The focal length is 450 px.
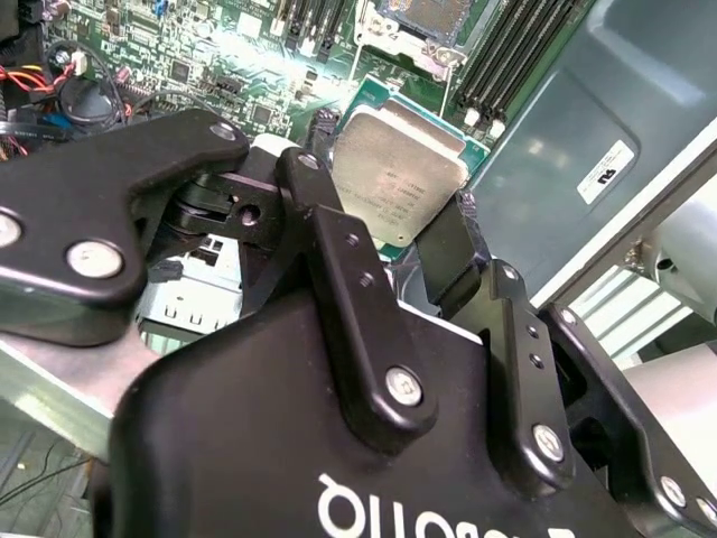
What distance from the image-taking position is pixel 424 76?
0.29 m

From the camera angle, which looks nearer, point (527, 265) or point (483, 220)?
point (527, 265)

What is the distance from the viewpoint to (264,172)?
0.376 feet

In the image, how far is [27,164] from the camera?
6.9 centimetres

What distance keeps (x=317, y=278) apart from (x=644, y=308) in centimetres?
49.3

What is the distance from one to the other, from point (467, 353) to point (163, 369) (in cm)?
6.2

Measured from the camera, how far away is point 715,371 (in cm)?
29.7

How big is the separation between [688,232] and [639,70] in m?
0.19

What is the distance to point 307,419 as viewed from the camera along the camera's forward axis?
2.59 inches

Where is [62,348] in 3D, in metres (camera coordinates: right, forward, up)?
(-0.043, 0.064, -0.012)

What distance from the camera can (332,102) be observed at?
0.30m

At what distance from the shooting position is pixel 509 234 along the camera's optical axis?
27.5 cm

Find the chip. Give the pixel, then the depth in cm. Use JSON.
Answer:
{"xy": [398, 181], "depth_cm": 15.0}

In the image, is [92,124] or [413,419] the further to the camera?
[92,124]

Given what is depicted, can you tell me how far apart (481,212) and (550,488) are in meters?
0.27

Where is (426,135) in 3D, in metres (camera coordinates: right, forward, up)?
(0.023, 0.144, 0.043)

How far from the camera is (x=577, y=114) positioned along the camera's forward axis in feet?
0.81

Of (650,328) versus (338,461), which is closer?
(338,461)
